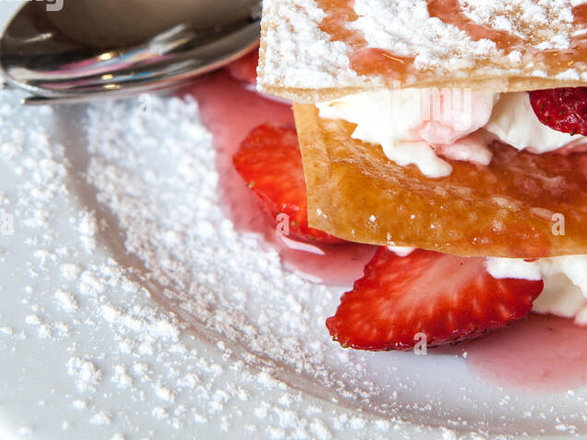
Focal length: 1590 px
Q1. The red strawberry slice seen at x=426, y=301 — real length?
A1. 41 millimetres

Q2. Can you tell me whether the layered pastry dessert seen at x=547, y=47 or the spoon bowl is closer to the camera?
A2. the layered pastry dessert

